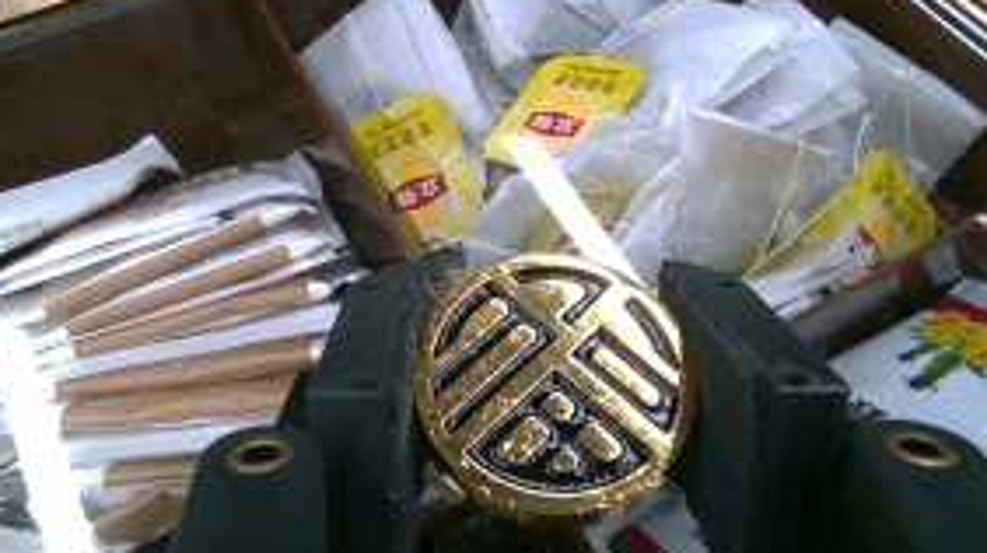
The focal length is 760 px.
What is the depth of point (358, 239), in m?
0.151
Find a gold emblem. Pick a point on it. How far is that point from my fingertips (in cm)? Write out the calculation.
Where the fingertips would meet: pixel (535, 310), depth ≈ 11.2 cm
Gold emblem: pixel (554, 414), depth ≈ 7.1 cm
Forward = object depth - fingertip depth = 7.1 - 11.2 = -4.1 cm
Right of the fingertips ≈ -0.1 cm
Down from the fingertips ≈ 0.7 cm
Total distance = sqrt(forward^2 + right^2 + down^2) = sqrt((-4.1)^2 + (-0.1)^2 + 0.7^2) = 4.2 cm
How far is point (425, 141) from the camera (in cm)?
16.5
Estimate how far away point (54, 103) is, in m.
0.166
